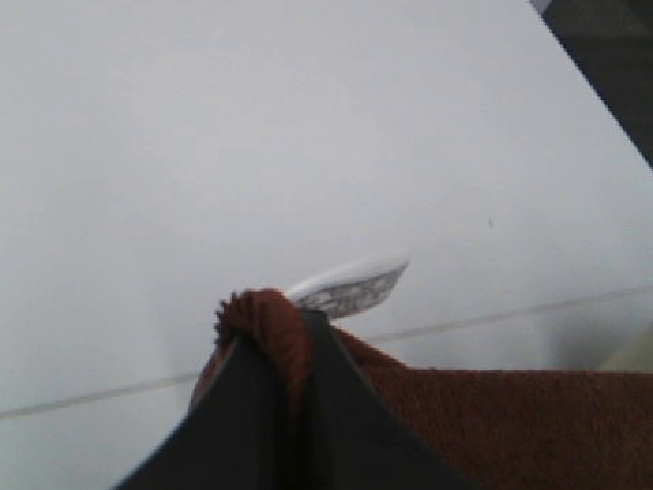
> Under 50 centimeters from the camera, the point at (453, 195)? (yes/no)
No
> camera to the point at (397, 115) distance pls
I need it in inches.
It's about 29.9 inches away.
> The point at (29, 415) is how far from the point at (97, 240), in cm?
I get 14.8 centimeters.
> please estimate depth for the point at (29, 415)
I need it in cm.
Roughly 46.1 centimeters.
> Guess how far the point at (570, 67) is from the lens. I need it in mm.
It's roughly 930 millimeters from the lens.
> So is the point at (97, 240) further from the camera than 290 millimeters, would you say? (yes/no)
Yes
